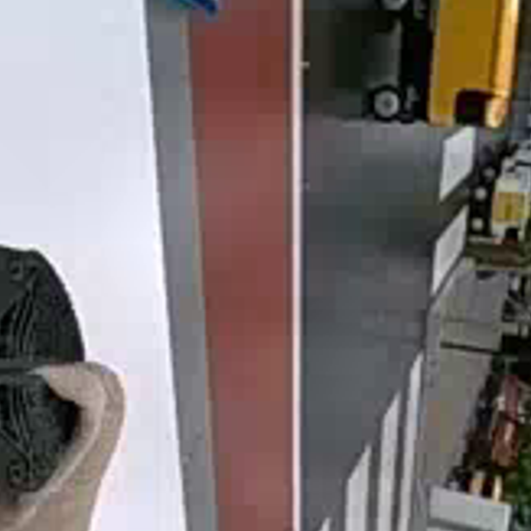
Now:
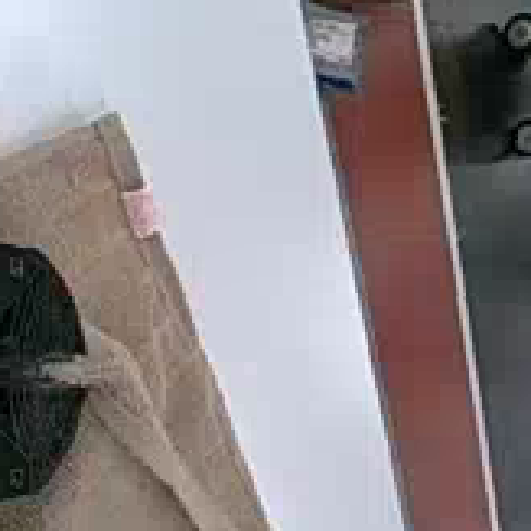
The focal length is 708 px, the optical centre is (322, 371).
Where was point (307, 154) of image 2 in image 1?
[123, 52]
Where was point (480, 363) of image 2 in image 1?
[305, 316]
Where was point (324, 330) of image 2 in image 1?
[117, 247]
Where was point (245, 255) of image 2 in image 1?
[31, 147]
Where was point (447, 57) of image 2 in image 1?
[319, 3]
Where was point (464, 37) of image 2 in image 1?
out of view
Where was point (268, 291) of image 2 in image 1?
[55, 192]
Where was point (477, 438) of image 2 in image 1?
[291, 388]
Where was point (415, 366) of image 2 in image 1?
[240, 309]
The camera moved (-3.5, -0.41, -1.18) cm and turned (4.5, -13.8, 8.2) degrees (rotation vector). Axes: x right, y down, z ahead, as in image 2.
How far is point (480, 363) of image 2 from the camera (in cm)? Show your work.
Match in image 1: (305, 316)
Lens distortion: small
With the camera's turn undone = (305, 316) rotated by (-4.5, 13.8, -8.2) degrees = (473, 362)
Parallax in x = 473 - 480 = -7 px, too small to triangulate
Estimated depth ≈ 349.6 cm
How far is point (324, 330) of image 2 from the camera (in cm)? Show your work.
Match in image 1: (117, 247)
Lens distortion: small
With the camera's turn undone = (117, 247) rotated by (-4.5, 13.8, -8.2) degrees = (283, 325)
Parallax in x = 283 - 324 = -41 px
Pixels from centre = 283 - 322 = -39 px
Depth = (focal length × move right - pixels from centre × move ahead) / parallax = (708 × (-3.5) - (-39) × (-1.18)) / (-41) = (-2478 - 46.02) / (-41) = -2524.02 / (-41) = 61.6 cm
